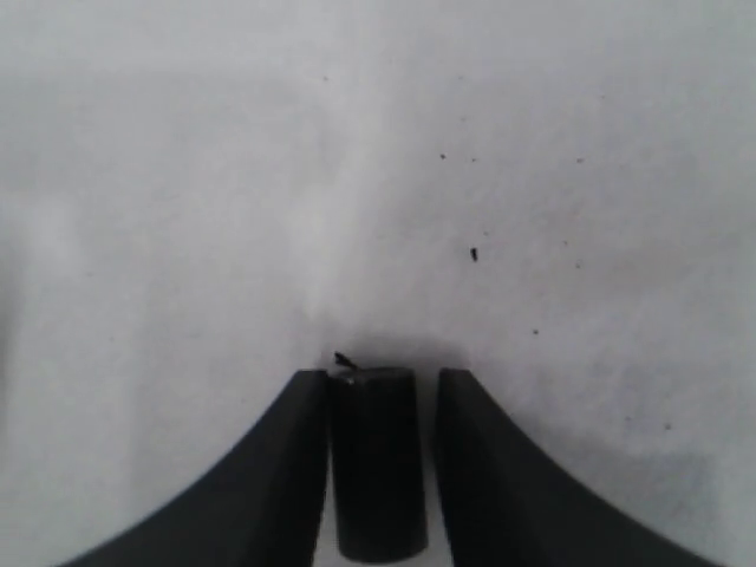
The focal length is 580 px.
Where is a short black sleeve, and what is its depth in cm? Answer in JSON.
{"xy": [379, 471], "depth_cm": 10.6}
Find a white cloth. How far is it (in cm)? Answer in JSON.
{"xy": [353, 177], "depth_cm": 13.0}
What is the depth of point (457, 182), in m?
0.127
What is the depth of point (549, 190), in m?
0.125
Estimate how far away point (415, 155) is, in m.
0.129
